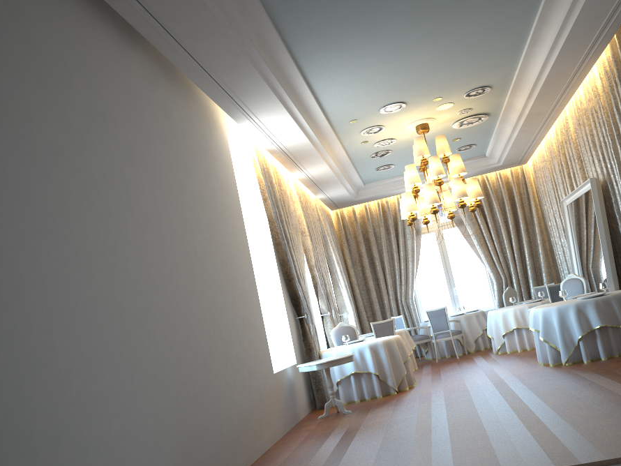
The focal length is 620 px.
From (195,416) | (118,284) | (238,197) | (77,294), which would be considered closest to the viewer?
(77,294)

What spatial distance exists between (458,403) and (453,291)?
27.8 ft

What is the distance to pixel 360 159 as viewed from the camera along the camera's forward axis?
12.4 meters

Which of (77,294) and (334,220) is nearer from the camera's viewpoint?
(77,294)

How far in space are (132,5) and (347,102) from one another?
4.48 m

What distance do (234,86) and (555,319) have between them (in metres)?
5.44

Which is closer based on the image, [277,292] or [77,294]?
[77,294]

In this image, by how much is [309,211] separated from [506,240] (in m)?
5.39

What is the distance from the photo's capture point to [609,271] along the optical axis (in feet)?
31.0

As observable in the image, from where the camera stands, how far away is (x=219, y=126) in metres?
8.14

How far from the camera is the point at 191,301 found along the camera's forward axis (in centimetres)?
578

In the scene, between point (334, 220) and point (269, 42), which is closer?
point (269, 42)

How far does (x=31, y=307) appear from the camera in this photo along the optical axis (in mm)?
3461

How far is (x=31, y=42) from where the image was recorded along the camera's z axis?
162 inches

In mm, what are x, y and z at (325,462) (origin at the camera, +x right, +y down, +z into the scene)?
(138, 2121, 5665)

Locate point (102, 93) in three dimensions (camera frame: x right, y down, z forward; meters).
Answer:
(-1.66, -1.11, 4.98)

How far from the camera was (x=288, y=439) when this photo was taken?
7.37 m

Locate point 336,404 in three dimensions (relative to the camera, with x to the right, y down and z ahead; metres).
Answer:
(0.36, 2.38, 8.52)

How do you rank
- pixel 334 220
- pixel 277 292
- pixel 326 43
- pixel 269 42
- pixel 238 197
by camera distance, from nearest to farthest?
1. pixel 269 42
2. pixel 326 43
3. pixel 238 197
4. pixel 277 292
5. pixel 334 220

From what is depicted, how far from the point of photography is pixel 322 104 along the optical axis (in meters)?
8.91

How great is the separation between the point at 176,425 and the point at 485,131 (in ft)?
30.9

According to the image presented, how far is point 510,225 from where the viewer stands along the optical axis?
15016mm

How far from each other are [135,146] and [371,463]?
3394 mm
